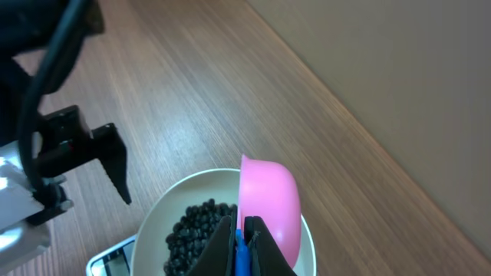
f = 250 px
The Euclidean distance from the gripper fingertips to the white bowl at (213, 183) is 0.191 m.
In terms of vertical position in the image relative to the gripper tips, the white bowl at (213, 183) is further up.
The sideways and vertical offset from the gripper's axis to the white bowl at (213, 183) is 0.034 m to the left and 0.094 m down.
